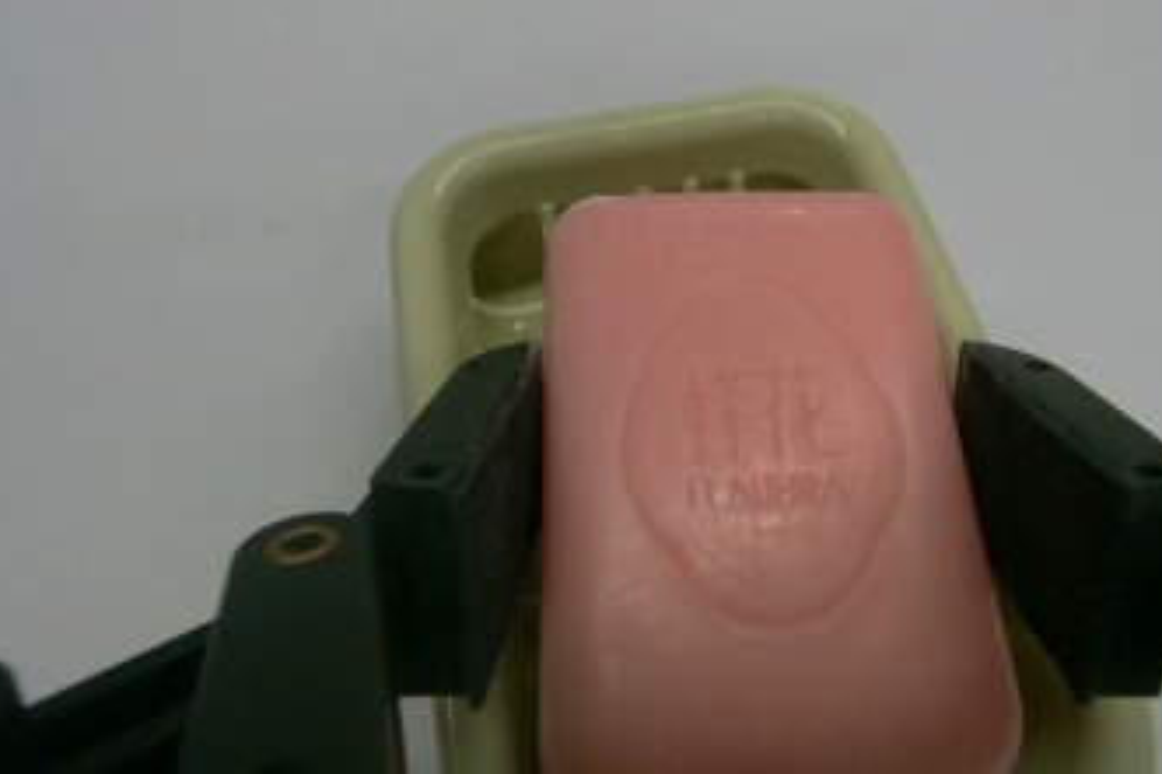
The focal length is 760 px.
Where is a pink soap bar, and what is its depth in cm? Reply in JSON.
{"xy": [775, 632], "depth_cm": 7.0}
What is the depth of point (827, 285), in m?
0.085
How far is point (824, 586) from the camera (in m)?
0.072
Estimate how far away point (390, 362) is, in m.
0.143
